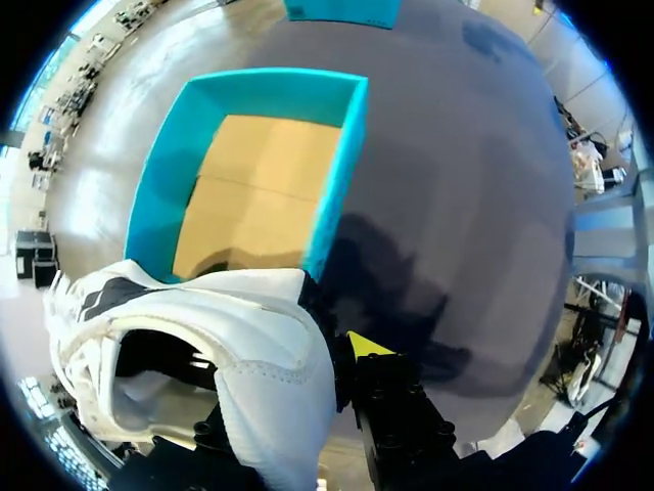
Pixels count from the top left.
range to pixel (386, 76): 332 millimeters
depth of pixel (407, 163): 331 millimeters
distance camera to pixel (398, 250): 333 millimeters
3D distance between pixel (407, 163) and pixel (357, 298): 243 millimeters
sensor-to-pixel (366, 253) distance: 338 millimeters
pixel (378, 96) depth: 334 millimeters
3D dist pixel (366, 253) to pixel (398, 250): 52 millimeters
